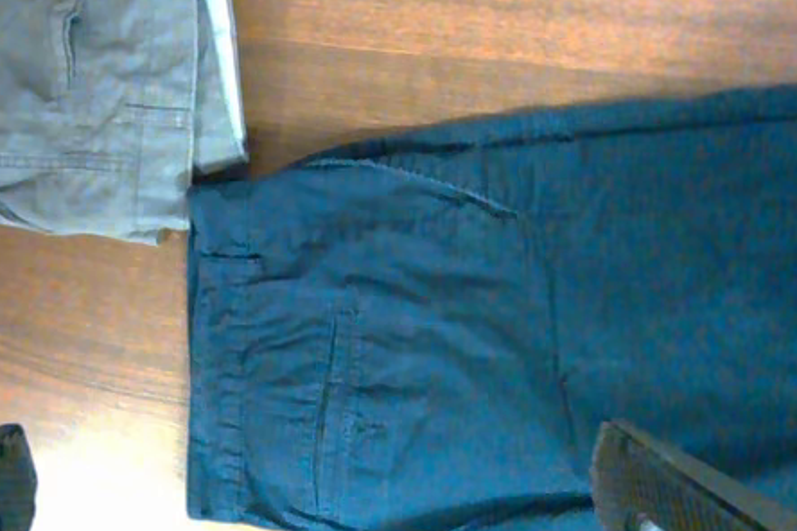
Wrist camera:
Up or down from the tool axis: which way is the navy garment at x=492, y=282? Down.
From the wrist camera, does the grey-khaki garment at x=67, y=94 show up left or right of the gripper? Left.
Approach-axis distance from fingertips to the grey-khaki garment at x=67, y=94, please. 336 millimetres.
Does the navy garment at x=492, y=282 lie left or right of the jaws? Right.
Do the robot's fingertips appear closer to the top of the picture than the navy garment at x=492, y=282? No.
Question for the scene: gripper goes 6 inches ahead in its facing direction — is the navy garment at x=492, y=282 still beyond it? Yes.
